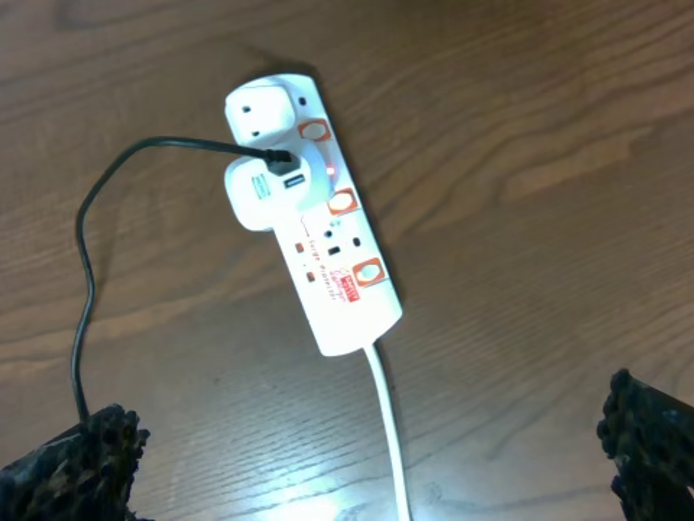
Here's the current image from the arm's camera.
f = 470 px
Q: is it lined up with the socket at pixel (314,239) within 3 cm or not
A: no
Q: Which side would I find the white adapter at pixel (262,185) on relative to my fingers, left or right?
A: left
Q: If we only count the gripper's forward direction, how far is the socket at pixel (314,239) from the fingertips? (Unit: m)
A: 0.237 m
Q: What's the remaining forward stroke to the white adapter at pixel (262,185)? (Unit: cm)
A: 22.2 cm
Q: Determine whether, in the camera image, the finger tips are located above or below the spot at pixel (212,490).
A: above
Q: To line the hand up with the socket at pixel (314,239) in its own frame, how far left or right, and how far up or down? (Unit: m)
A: 0.028 m to the left, then 0.055 m down
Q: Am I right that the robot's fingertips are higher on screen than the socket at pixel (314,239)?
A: no
